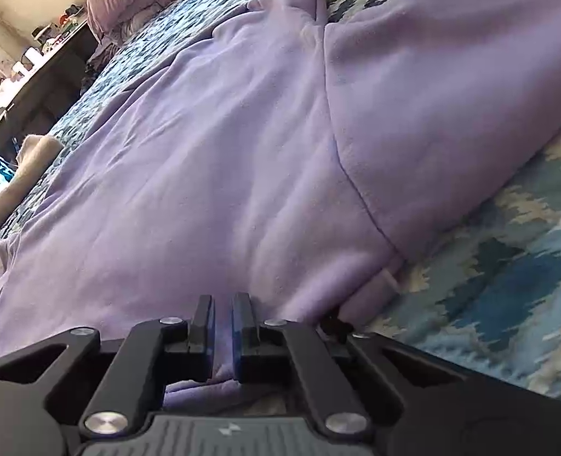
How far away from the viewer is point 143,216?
227 mm

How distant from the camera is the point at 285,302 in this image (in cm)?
13.4

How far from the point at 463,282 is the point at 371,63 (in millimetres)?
103

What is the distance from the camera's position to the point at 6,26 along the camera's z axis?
6.109 ft

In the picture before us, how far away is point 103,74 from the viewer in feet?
3.380

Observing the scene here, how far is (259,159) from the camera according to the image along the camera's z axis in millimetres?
191

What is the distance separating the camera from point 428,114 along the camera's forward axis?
0.127 meters

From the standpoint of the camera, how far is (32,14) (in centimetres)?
181.7

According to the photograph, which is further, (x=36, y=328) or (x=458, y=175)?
(x=36, y=328)

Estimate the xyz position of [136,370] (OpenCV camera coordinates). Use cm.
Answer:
(-2.7, 2.7, 7.1)

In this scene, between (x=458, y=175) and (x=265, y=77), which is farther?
(x=265, y=77)

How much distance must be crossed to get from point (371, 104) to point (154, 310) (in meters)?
0.128

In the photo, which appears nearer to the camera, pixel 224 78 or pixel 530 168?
pixel 530 168

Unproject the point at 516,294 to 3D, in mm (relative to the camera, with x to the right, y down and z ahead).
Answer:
(63, 18, 94)

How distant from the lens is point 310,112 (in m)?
0.182

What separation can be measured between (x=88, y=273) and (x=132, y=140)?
0.153 m

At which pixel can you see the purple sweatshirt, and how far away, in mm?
(287, 123), 194 mm

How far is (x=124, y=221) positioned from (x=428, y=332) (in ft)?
0.639
